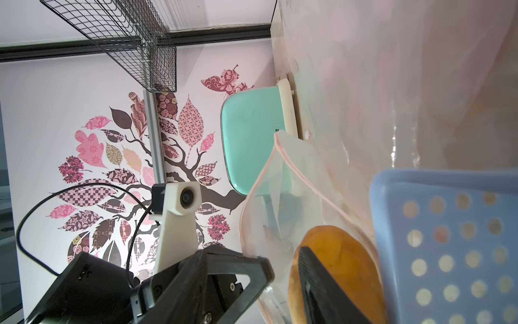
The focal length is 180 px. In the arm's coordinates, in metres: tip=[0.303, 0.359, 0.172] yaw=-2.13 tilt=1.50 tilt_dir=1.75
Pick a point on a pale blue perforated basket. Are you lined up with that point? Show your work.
Pale blue perforated basket: pixel (445, 216)
Spot straight below the gripper: (415, 241)
Offset right in the image: about -0.010 m (measured in the arm's xy plane; from this camera angle, the point appears right of the landing spot)
Offset up in the image: about 0.002 m
Image right, in the arm's axes = (cos(yaw), sin(yaw)) = (cos(-2.13), sin(-2.13)) = (-0.531, -0.848)
Image up, in the arm's axes = (-sin(yaw), cos(yaw)) = (0.848, -0.531)
Move = offset right * image right + offset up * image up = -0.010 * (-0.531, -0.848) + 0.002 * (0.848, -0.531) = (0.007, 0.007) m
Goal = tip + move = (0.303, 0.359) + (0.007, 0.007) = (0.310, 0.366) m
Length of the move = sqrt(0.007^2 + 0.007^2) = 0.010 m
Lined up (within 0.02 m)? 0.010 < 0.02, so yes
